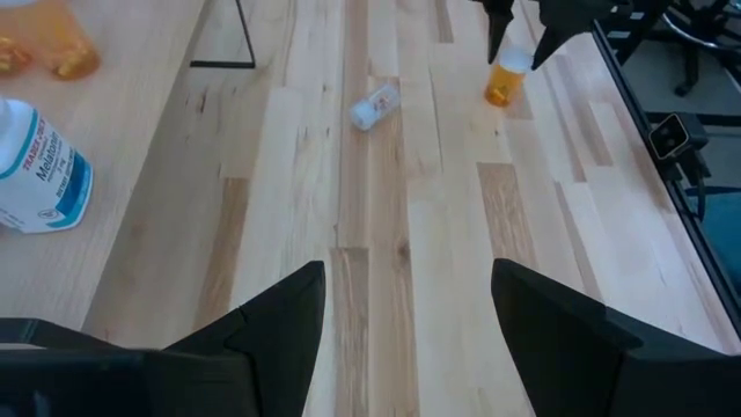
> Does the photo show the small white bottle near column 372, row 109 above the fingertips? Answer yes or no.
Yes.
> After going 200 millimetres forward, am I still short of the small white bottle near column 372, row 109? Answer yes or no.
yes
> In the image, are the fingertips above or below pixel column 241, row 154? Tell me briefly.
In the image, the fingertips are below pixel column 241, row 154.
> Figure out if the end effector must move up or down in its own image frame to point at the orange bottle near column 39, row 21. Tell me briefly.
Move up in the image.
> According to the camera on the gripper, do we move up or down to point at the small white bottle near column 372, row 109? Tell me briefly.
Shift up.
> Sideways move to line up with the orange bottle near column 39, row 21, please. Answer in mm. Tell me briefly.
Best guess: 229 millimetres to the left.
